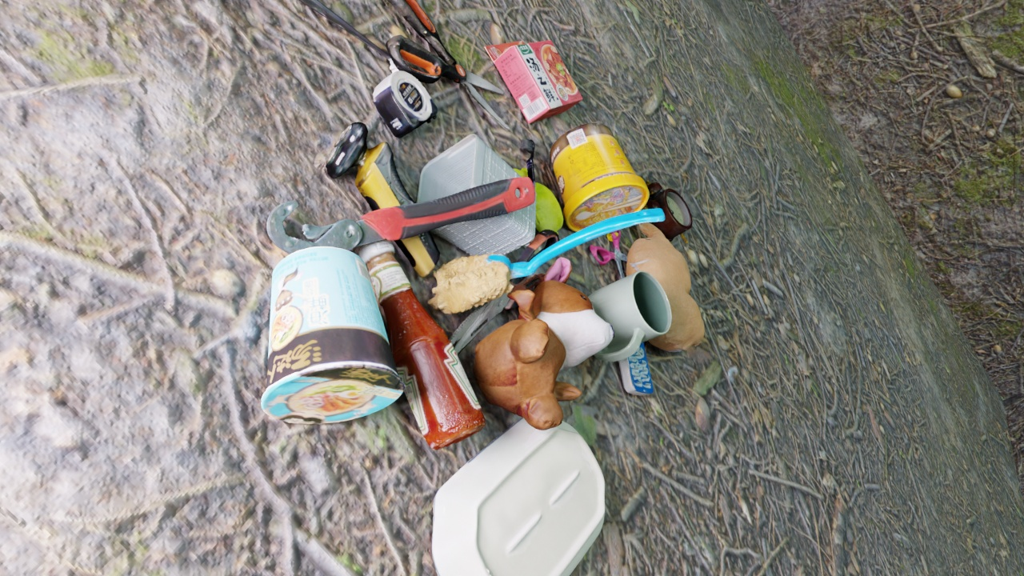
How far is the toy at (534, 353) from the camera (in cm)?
79.9
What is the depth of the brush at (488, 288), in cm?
74.5
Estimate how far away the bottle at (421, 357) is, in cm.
69.3
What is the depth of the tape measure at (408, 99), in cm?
83.1
